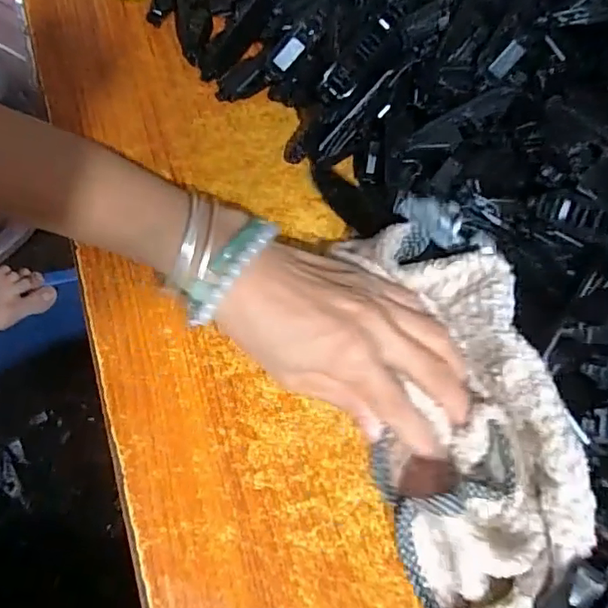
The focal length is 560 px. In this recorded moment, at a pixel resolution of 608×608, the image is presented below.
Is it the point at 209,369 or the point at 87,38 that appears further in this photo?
the point at 87,38

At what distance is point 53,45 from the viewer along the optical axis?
0.35 meters

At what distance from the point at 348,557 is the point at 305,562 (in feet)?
0.07

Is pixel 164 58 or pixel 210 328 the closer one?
pixel 210 328

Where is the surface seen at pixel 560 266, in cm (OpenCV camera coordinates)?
(13.0, -2.2, 31.8)

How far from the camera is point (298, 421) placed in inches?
12.11

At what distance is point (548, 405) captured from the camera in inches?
10.96

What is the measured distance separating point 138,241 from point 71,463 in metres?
0.57

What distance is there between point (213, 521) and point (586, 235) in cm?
23.1

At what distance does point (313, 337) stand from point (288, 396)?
57 mm

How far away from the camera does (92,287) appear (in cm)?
30.7

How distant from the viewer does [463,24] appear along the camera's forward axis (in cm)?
35.0

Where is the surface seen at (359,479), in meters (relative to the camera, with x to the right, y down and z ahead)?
(0.025, 0.086, 0.304)

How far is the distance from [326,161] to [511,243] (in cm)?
11.5

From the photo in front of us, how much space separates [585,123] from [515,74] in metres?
0.05

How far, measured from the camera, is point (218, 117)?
1.191 feet

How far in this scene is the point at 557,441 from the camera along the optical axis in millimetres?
276

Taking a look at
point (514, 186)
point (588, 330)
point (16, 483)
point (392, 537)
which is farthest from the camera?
point (16, 483)

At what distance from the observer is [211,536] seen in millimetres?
279

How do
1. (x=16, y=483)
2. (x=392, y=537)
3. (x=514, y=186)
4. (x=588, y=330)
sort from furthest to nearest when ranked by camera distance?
(x=16, y=483)
(x=514, y=186)
(x=392, y=537)
(x=588, y=330)

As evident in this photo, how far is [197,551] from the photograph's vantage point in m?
0.28

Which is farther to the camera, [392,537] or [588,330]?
[392,537]

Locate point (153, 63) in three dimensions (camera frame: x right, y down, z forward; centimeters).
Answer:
(-10.5, -16.8, 36.5)
